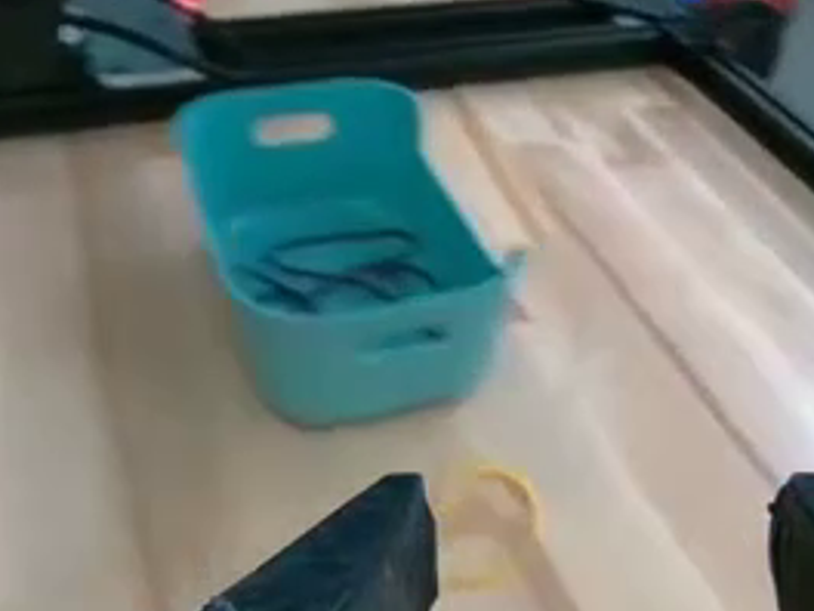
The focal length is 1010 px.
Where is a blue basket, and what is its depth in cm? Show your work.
Position in the image: (312, 174)
Edges: (227, 282), (455, 206)
Size in the image = √((455 - 227)² + (282 - 206)²) = 240 px
Real size ≈ 10.0 cm
Depth = focal length × real size / size in the image = 1010 × 10.0 / 240 = 42.1 cm
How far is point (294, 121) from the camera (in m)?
0.438
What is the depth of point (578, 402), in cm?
38.6
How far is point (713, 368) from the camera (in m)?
0.408
